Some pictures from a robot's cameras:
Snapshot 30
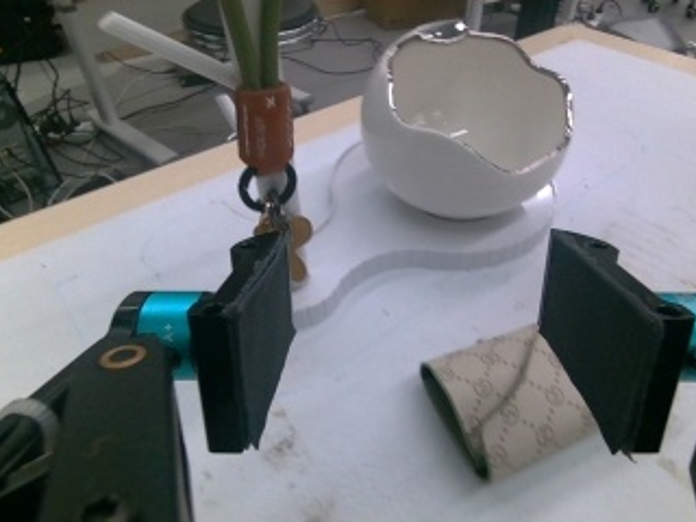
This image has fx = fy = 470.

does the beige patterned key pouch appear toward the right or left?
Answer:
right
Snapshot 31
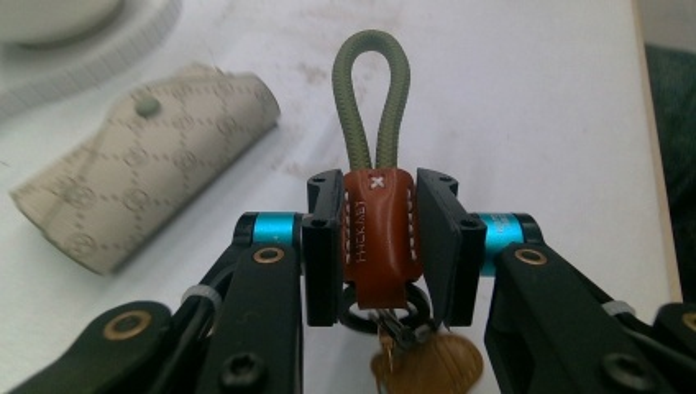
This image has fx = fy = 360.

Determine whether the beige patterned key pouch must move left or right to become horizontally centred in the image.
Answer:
right
